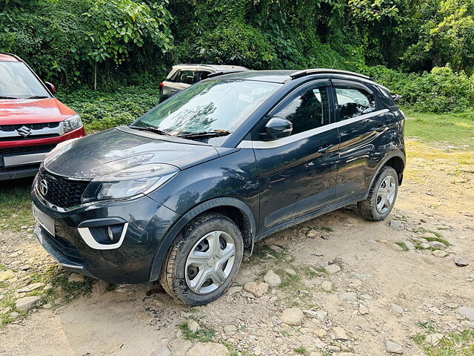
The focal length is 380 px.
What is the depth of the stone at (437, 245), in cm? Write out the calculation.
Endpoints: (428, 243), (446, 246)
True size ≈ 19.7 cm
Size in the image = √((446 − 428)² + (246 − 243)²) = 18 px
Depth = focal length × true size / size in the image = 380 × 19.7 / 18 = 415.9 cm
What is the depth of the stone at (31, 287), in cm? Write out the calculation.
Endpoints: (18, 292), (42, 283)
True size ≈ 20.5 cm
Size in the image = √((42 − 18)² + (292 − 283)²) = 26 px
Depth = focal length × true size / size in the image = 380 × 20.5 / 26 = 299.6 cm
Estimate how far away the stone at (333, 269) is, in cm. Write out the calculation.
Endpoints: (325, 270), (340, 267)
True size ≈ 13.7 cm
Size in the image = √((340 − 325)² + (270 − 267)²) = 15 px
Depth = focal length × true size / size in the image = 380 × 13.7 / 15 = 347.1 cm
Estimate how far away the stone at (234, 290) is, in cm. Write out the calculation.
Endpoints: (227, 293), (242, 287)
True size ≈ 13.0 cm
Size in the image = √((242 − 227)² + (293 − 287)²) = 16 px
Depth = focal length × true size / size in the image = 380 × 13.0 / 16 = 308.8 cm
